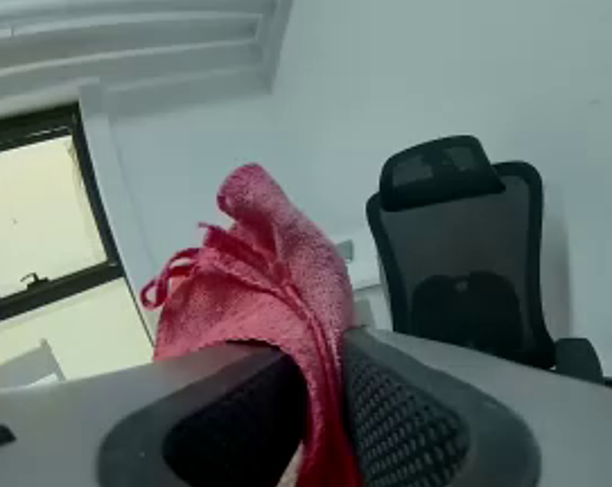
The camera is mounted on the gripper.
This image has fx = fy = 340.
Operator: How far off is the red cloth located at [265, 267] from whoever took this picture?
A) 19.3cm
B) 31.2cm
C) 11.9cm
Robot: C)
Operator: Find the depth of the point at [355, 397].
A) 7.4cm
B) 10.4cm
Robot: B)
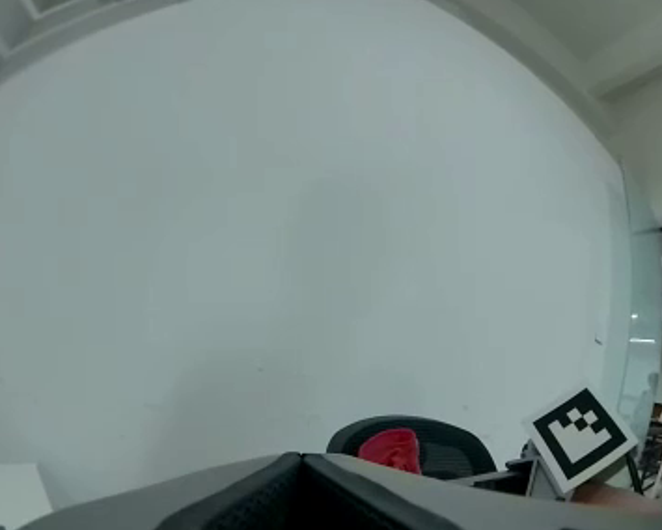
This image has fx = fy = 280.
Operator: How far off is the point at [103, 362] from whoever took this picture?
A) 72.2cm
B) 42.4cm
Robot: B)
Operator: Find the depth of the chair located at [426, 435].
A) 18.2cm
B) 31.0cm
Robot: B)
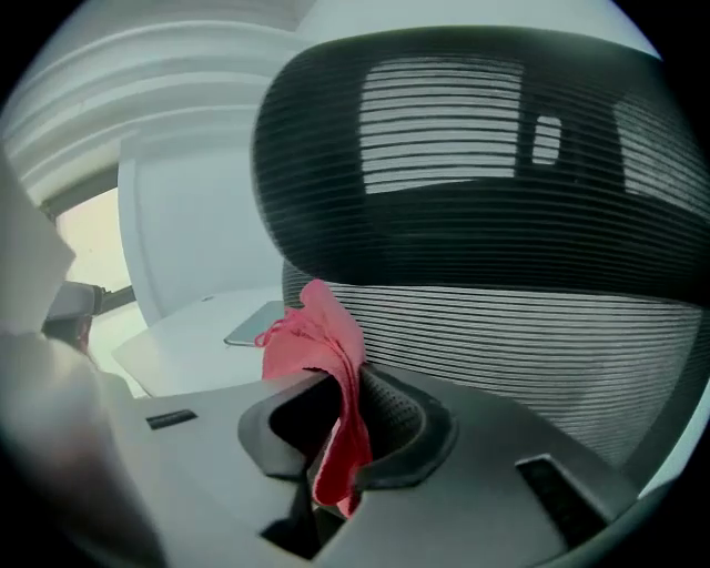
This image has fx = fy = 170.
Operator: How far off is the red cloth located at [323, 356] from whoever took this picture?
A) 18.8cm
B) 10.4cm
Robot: B)
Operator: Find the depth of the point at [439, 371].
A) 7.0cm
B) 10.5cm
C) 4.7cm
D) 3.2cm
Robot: B)
